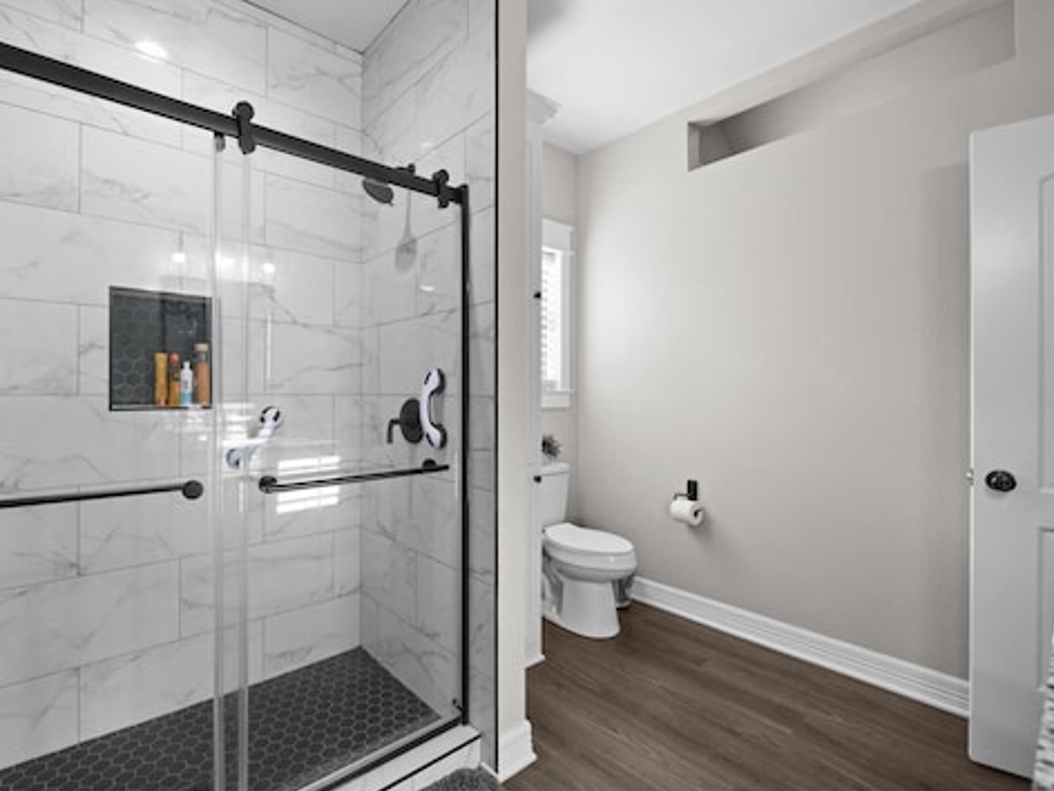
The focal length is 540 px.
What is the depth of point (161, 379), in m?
1.521
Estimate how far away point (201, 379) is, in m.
1.479
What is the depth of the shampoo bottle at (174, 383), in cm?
152.1
